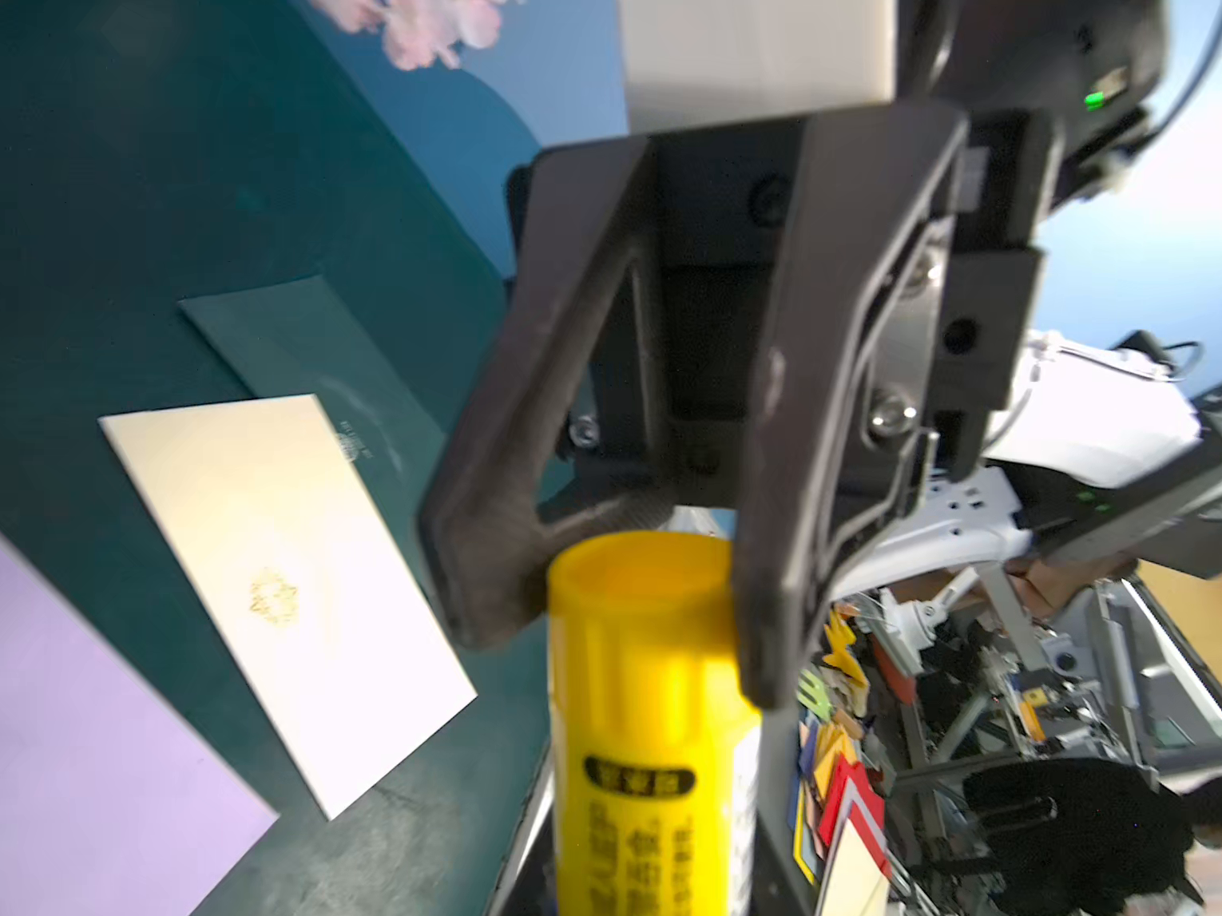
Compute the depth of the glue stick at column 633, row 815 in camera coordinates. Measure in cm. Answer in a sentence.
The distance from the camera to the glue stick at column 633, row 815 is 5.8 centimeters.
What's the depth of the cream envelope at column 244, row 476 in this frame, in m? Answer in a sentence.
The cream envelope at column 244, row 476 is at a depth of 0.300 meters.
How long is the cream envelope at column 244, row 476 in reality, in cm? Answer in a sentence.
At full length, the cream envelope at column 244, row 476 measures close to 21.7 centimeters.
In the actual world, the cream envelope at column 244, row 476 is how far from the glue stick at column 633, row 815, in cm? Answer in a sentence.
A string stretched from the cream envelope at column 244, row 476 to the glue stick at column 633, row 815 would measure 33.3 centimeters.
